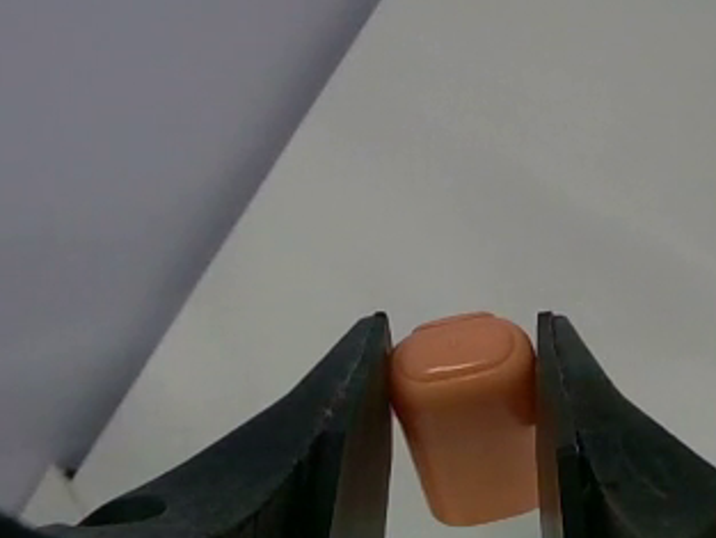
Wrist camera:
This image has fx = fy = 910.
The actual distance between the surface at (481, 101) and the surface at (698, 353) is close to 0.224 meters.
The actual distance between the surface at (287, 58) and the surface at (371, 433) is close to 0.572 meters.
The actual distance between the surface at (527, 301) and the surface at (655, 5) is close to 0.179 meters.
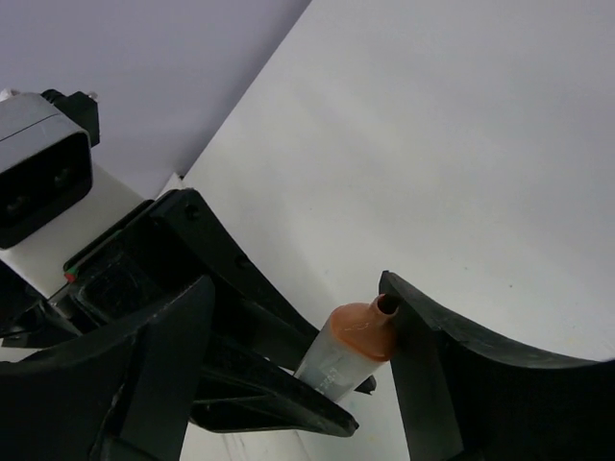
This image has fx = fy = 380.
The actual distance between the surface at (297, 426) and the surface at (39, 216) is close to 0.130 meters.
The actual distance between the surface at (503, 45) and the surface at (413, 383) is close to 0.367 meters.
The actual distance between the surface at (252, 124) and the surface at (77, 376) is close to 0.537 meters.
